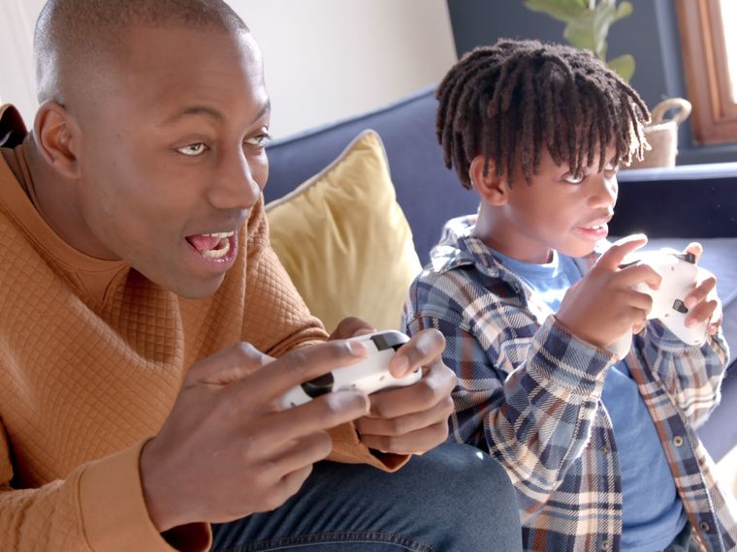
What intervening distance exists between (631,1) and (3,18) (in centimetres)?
182

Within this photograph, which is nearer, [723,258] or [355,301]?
[355,301]

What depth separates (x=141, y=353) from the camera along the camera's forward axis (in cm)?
119

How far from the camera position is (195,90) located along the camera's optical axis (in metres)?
1.02

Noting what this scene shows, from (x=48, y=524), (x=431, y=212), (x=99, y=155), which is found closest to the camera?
(x=48, y=524)

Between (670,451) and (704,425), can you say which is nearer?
(670,451)

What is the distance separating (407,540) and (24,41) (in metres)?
1.49

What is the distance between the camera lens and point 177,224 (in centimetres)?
107

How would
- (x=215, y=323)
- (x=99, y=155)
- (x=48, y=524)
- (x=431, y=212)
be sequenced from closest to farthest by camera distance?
(x=48, y=524) → (x=99, y=155) → (x=215, y=323) → (x=431, y=212)

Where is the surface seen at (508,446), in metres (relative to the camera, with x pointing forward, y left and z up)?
(1.28, -0.18, -0.21)

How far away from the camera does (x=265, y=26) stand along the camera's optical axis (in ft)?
8.63

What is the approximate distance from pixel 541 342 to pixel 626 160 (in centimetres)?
33

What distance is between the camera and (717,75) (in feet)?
10.2

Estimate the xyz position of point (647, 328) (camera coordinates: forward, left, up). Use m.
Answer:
(1.48, -0.40, -0.08)

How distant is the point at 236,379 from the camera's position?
86 cm

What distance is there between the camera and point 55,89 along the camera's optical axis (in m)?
1.10

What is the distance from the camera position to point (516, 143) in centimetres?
143

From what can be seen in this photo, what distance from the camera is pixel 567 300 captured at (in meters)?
1.31

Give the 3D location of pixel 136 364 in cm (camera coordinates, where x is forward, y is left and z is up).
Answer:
(115, 26, -10)

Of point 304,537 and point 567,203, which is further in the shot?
point 567,203

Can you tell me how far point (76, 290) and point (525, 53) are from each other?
0.72m

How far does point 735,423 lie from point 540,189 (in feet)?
2.45

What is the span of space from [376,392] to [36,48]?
21.6 inches
